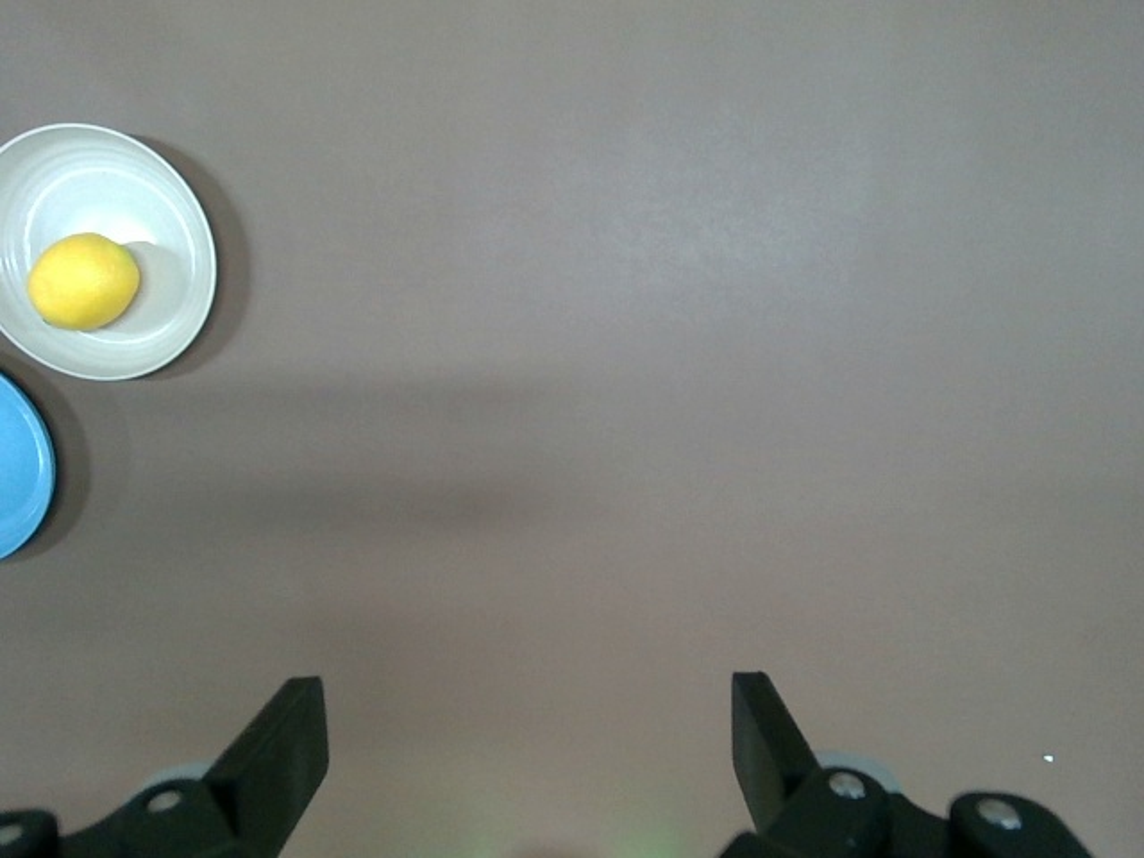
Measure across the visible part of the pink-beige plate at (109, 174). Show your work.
Physical span ~ 19.6 cm
Opposite edges: (109, 129), (109, 379)
Apparent span = 379 - 129 = 250 px
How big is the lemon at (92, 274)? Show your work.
Physical span ~ 8.0 cm
Opposite edges: (46, 321), (121, 245)
Apparent span = sqrt((121 - 46)**2 + (321 - 245)**2) = 107 px
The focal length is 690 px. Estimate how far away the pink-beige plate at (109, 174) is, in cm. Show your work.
Distance = focal length * physical span / apparent span = 690 * 19.6 / 250 = 54.1 cm
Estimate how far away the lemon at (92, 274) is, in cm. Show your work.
Distance = focal length * physical span / apparent span = 690 * 8.0 / 107 = 51.6 cm
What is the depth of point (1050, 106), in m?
0.55
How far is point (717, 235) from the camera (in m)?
0.57
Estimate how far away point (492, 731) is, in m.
0.65
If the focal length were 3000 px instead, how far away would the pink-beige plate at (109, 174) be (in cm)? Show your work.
Distance = focal length * physical span / apparent span = 3000 * 19.6 / 250 = 235.2 cm
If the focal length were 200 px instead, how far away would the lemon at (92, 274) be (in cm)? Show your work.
Distance = focal length * physical span / apparent span = 200 * 8.0 / 107 = 15.0 cm
